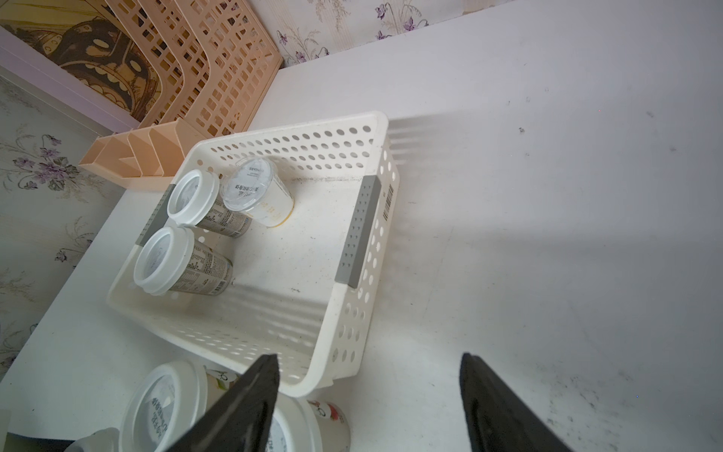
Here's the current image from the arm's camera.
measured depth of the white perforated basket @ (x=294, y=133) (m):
0.29
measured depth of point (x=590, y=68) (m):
0.25
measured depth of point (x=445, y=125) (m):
0.30
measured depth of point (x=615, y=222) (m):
0.19
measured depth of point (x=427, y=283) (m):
0.23
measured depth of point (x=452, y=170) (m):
0.27
